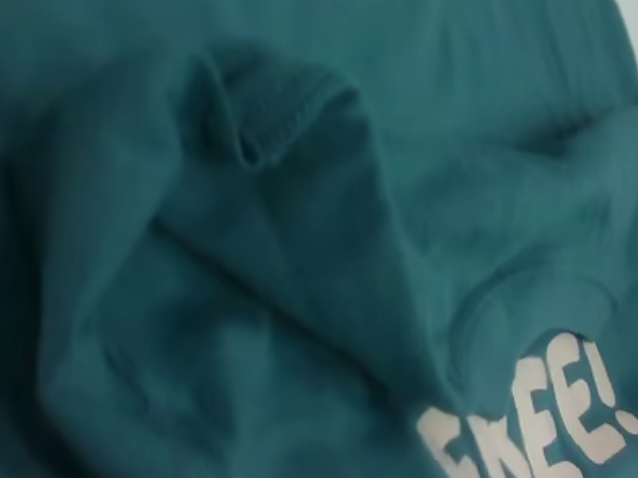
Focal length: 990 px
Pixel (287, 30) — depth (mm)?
Pixel (287, 30) lies at roughly 334 mm from the camera.
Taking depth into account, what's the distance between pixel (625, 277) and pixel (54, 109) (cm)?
Measured point to point, pixel (625, 277) and pixel (54, 109) are 34.1 cm apart.
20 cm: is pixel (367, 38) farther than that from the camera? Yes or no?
Yes
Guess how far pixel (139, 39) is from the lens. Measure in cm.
In camera coordinates, pixel (139, 39) has a depth of 27.1 cm.
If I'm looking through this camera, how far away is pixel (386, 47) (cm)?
The depth of pixel (386, 47) is 38.5 cm.
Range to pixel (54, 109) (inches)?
Along the camera's viewing axis, pixel (54, 109) is 9.4 in out.
